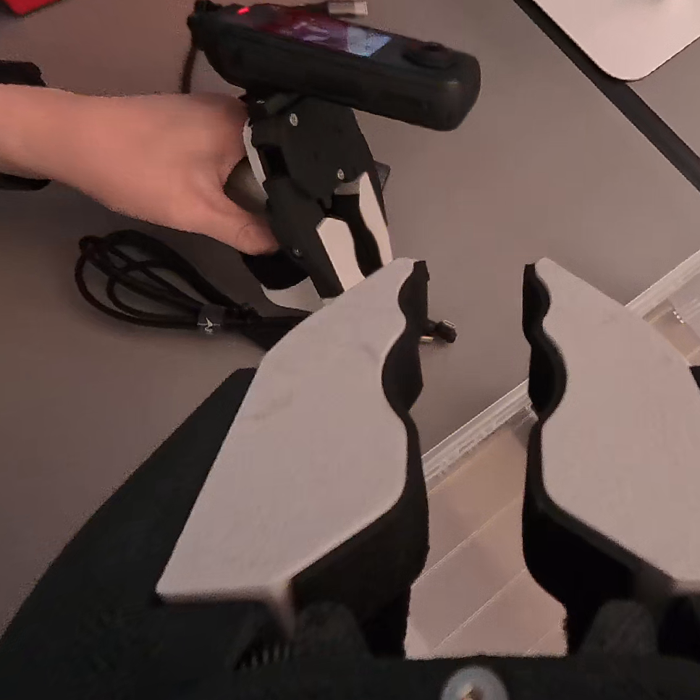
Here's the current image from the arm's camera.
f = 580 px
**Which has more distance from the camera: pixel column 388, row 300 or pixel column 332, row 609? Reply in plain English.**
Measured from the camera, the farther of pixel column 332, row 609 and pixel column 388, row 300 is pixel column 388, row 300.

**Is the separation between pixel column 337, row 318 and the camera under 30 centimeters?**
yes

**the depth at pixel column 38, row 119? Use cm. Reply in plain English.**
From where the picture was taken, pixel column 38, row 119 is about 29.7 centimeters away.

